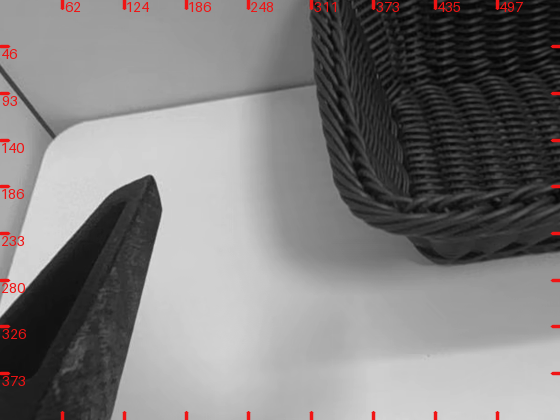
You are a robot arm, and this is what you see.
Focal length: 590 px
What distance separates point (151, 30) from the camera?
39.9 cm
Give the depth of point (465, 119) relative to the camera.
36.4 cm
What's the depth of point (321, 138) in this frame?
40.0 cm
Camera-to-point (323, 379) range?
30.4 cm
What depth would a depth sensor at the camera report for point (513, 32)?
36.2 cm
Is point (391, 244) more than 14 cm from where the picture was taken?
yes
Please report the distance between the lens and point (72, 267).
9.5 cm
